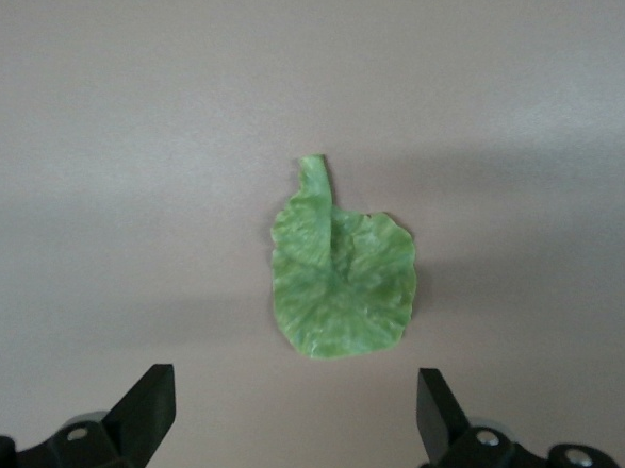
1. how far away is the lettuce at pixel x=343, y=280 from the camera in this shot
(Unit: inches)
11.7
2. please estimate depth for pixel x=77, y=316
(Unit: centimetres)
32.3
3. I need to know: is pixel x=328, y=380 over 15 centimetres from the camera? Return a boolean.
True
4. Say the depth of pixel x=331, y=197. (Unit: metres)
0.294
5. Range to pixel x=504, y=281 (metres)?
0.295
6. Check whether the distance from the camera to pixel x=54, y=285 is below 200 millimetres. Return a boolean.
False
